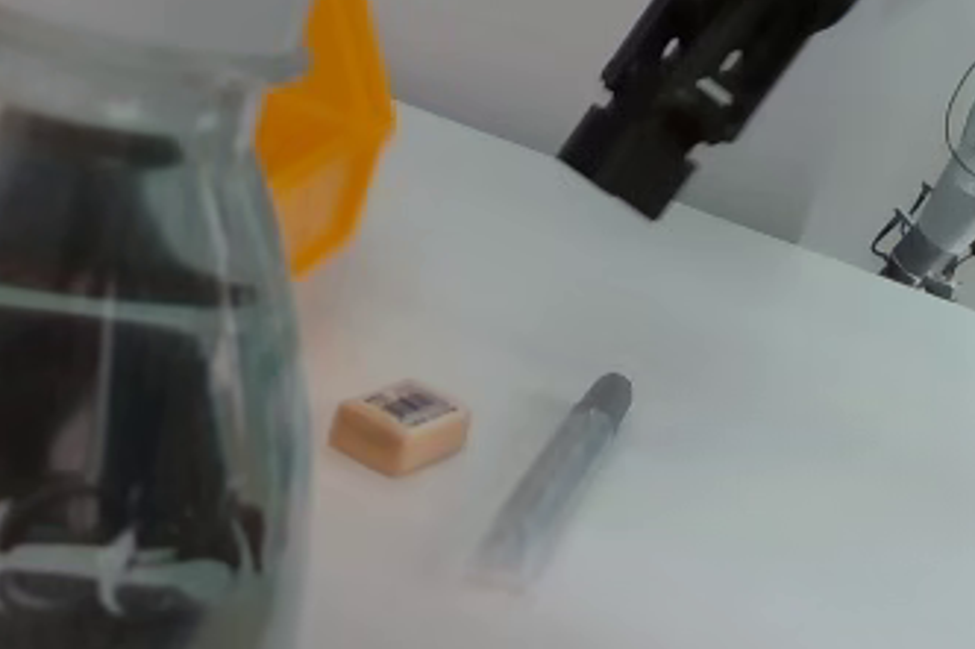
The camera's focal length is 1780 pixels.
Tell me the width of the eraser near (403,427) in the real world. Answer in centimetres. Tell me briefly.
The physical width of the eraser near (403,427) comes out to 3.3 centimetres.
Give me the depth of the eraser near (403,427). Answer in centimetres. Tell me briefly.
The depth of the eraser near (403,427) is 44.6 centimetres.
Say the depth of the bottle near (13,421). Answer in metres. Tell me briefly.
The distance between the lens and the bottle near (13,421) is 0.128 metres.
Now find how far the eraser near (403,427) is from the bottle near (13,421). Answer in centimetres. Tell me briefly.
The eraser near (403,427) lies at a distance from the bottle near (13,421) of about 32.3 centimetres.
